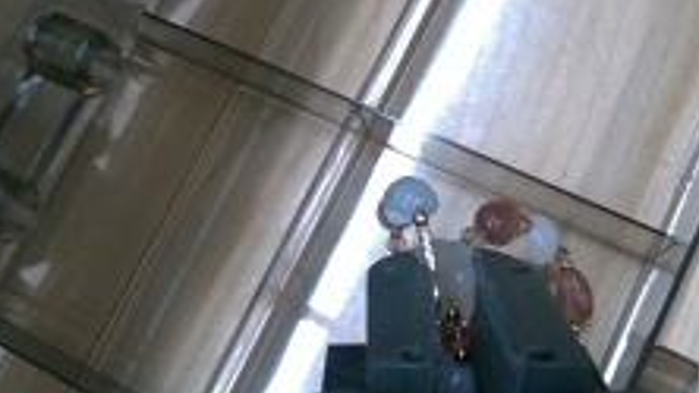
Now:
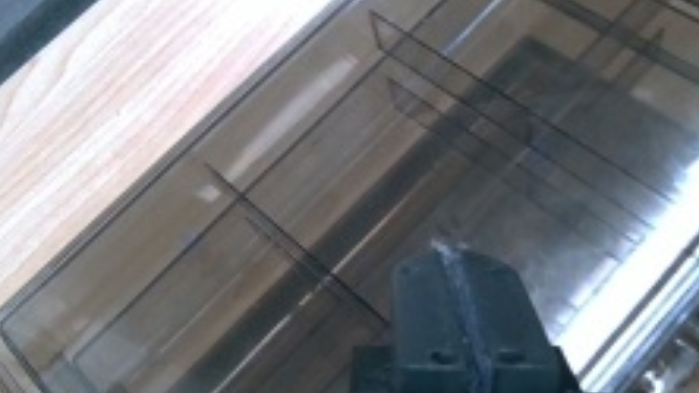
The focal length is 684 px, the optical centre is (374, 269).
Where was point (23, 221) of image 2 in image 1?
out of view
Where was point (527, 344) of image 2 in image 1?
on the gripper
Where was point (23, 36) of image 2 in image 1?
out of view
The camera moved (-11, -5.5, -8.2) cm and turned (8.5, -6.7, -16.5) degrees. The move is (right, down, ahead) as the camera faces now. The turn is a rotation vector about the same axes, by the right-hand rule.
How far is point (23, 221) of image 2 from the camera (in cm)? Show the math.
In image 1: out of view, so can't triangulate
Estimated depth ≈ 32.1 cm
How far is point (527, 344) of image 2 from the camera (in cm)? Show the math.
In image 1: it moves with the camera, so can't triangulate
Estimated depth ≈ 8.5 cm
